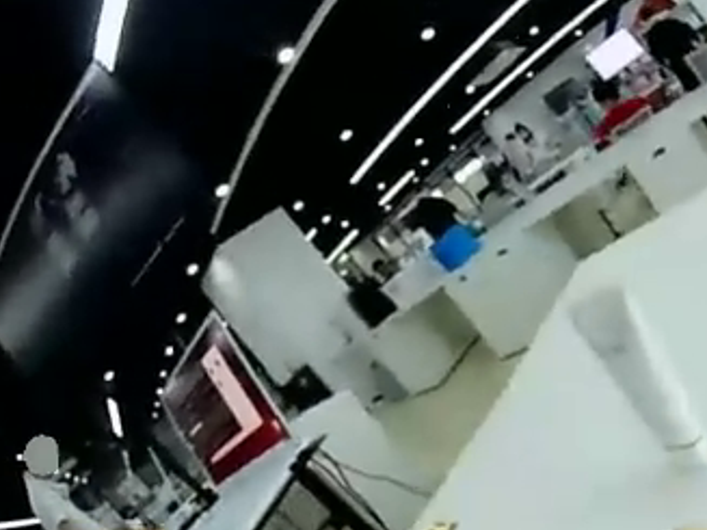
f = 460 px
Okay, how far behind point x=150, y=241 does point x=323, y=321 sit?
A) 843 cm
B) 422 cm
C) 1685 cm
B

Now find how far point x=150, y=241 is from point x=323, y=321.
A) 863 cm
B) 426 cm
B

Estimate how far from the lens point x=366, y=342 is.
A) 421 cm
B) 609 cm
A

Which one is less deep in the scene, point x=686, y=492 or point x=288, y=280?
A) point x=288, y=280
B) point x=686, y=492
B

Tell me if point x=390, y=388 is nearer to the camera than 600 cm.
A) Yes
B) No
A

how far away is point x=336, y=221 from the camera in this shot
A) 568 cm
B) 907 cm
A

